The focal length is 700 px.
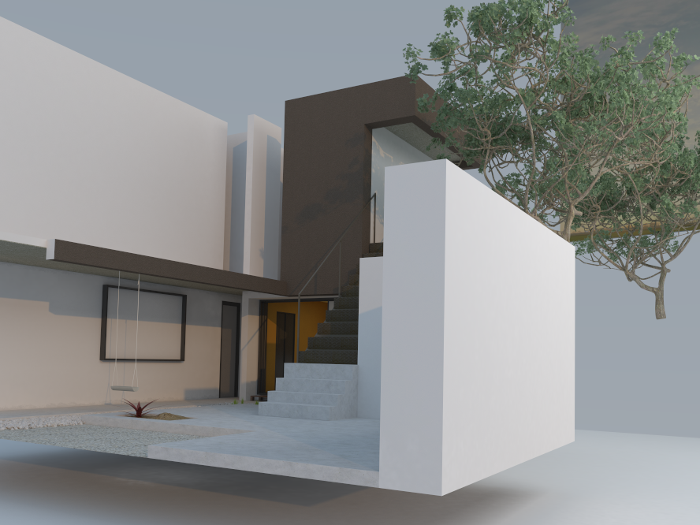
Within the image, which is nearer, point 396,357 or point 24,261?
point 396,357

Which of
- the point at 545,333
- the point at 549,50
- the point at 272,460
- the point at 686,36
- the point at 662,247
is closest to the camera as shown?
the point at 272,460

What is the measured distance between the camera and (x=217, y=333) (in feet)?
46.7

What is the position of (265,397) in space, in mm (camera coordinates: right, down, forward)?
(-1706, 2720, 13820)

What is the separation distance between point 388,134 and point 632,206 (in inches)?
286

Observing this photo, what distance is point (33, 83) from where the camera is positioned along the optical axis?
10.9 meters

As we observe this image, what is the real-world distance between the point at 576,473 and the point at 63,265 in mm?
8163

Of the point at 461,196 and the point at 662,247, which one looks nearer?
the point at 461,196

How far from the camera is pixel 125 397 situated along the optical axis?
1199 centimetres

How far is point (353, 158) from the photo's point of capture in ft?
41.7

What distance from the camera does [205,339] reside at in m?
13.9

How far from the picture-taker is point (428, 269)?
498 centimetres

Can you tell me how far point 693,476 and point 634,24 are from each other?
660 inches

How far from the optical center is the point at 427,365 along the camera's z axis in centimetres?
488

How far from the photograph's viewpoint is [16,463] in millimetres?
9399

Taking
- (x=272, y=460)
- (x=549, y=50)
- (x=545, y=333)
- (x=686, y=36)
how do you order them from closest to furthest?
(x=272, y=460), (x=545, y=333), (x=549, y=50), (x=686, y=36)

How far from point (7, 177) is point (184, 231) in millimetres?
3796

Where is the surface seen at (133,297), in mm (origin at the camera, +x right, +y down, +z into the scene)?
(-3855, 623, 12293)

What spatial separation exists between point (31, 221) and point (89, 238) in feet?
3.58

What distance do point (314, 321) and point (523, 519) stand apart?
958 centimetres

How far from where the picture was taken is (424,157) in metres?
15.0

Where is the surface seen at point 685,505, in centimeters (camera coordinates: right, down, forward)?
(379, 274, 777)
